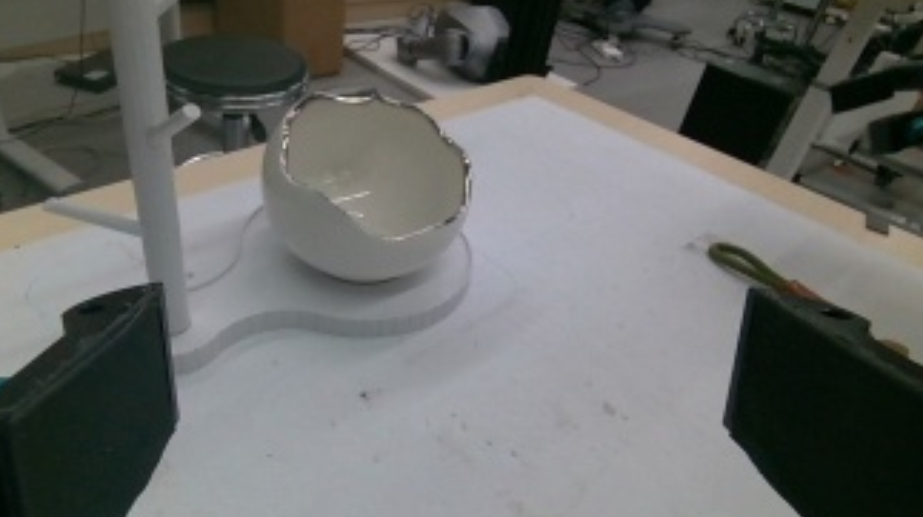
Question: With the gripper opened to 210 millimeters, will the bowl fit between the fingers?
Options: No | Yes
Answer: Yes

